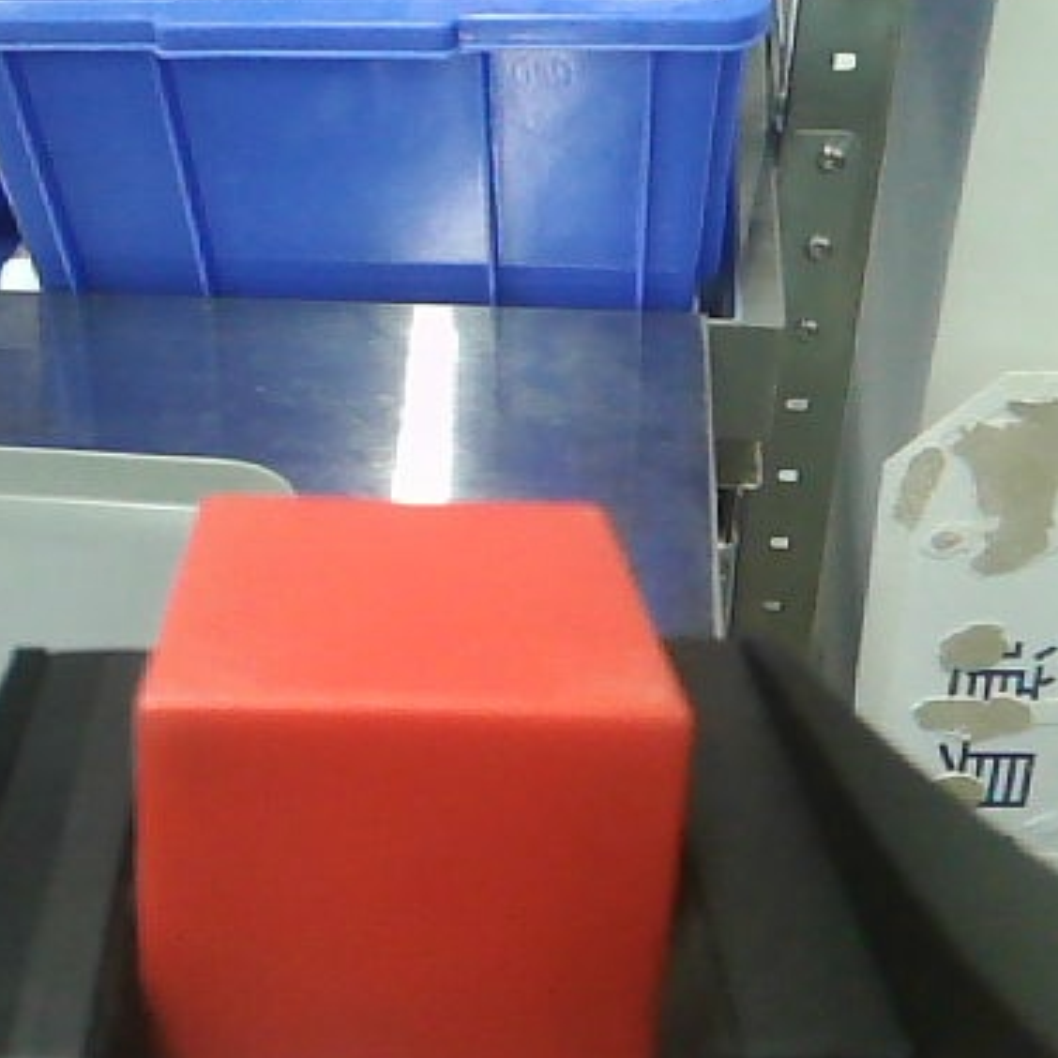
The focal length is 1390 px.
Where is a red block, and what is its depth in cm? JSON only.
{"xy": [412, 733], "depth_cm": 8.1}
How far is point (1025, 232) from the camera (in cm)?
78.2
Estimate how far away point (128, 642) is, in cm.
44.5
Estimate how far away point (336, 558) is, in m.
0.099
